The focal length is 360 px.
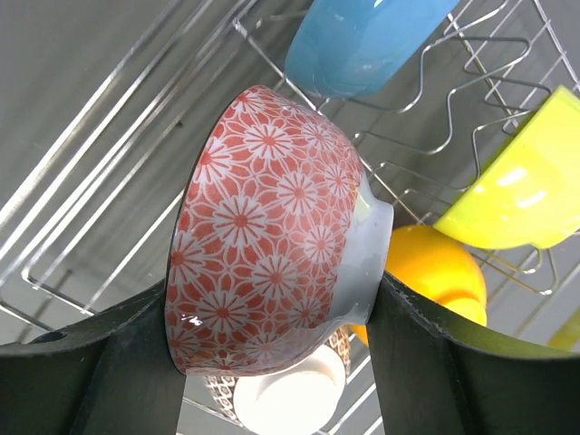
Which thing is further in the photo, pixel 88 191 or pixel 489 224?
pixel 88 191

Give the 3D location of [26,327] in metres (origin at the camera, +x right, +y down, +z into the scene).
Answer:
(-0.180, 0.073, 0.240)

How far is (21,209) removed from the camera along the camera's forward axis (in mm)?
217

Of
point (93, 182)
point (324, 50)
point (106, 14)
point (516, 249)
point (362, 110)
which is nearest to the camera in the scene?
point (324, 50)

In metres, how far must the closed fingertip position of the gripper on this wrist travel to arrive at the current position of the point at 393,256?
0.127

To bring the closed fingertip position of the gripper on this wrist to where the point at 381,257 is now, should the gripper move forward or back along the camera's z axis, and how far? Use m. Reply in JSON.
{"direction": "back", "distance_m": 0.038}

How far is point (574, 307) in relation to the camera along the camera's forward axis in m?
0.413

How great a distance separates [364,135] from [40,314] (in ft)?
0.857

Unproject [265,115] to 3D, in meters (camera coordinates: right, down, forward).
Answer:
(-0.007, -0.031, 0.104)

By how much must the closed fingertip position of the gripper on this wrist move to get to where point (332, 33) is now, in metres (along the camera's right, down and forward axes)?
(0.022, -0.099, 0.001)

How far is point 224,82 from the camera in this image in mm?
229

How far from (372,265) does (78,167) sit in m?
0.198

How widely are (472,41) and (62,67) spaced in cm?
27.9

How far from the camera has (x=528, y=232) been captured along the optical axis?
8.11 inches

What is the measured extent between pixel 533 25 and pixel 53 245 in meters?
0.382

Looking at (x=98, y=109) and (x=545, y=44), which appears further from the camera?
(x=545, y=44)

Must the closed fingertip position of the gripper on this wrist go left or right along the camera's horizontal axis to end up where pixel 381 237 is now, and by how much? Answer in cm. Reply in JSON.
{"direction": "right", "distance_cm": 3.2}

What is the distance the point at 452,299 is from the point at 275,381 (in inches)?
5.05

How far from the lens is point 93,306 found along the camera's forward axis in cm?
24.8

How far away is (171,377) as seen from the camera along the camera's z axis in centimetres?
6.9

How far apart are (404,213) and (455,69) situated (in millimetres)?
116

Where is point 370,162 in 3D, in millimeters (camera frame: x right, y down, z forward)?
(62, -45, 273)

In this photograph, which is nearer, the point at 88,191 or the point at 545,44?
the point at 88,191

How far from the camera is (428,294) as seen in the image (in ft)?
0.772

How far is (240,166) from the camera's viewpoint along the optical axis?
0.094 m

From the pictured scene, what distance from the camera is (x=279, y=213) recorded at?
0.306ft

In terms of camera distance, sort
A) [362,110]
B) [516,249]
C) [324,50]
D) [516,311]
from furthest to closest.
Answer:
1. [516,311]
2. [516,249]
3. [362,110]
4. [324,50]
